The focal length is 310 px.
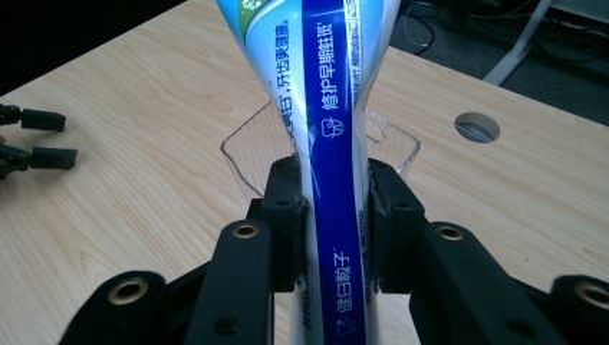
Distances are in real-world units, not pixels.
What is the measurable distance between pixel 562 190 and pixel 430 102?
0.539 ft

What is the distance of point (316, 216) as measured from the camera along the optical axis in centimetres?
8.5

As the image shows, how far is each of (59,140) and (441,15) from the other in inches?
72.70

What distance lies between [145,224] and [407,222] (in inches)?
11.75

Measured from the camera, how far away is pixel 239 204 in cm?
31.5

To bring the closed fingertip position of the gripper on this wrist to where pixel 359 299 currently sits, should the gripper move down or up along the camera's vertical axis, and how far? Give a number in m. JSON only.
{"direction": "down", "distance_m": 0.028}

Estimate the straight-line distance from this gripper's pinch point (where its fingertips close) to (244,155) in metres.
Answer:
0.140

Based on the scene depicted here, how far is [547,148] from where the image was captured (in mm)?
335

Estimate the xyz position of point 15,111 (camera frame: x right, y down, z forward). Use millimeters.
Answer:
(-328, -69, 352)

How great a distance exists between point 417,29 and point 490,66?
42.2cm

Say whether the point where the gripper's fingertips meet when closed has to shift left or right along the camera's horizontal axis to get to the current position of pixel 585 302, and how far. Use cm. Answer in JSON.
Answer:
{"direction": "right", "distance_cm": 4.2}

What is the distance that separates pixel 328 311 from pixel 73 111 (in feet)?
1.556

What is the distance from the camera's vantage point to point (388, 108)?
1.261 feet

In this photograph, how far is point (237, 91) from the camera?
420 millimetres

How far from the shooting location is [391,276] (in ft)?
0.262

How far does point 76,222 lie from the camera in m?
0.315

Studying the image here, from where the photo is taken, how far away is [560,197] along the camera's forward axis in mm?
300

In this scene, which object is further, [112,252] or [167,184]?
[167,184]

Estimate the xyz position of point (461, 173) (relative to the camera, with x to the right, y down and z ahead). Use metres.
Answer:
(0.164, 0.001, 0.323)

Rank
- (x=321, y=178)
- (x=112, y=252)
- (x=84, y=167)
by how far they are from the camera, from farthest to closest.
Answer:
(x=84, y=167) → (x=112, y=252) → (x=321, y=178)

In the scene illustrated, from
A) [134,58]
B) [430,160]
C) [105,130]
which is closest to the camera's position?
[430,160]

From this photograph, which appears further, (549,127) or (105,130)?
(105,130)

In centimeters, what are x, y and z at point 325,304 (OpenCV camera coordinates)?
(0.6, 3.6, 8.4)

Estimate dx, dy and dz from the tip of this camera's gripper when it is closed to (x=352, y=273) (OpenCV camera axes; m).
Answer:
(0.004, 0.021, -0.028)

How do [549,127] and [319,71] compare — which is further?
[549,127]

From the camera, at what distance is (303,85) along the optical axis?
0.283ft

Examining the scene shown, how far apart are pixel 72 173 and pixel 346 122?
38.5cm
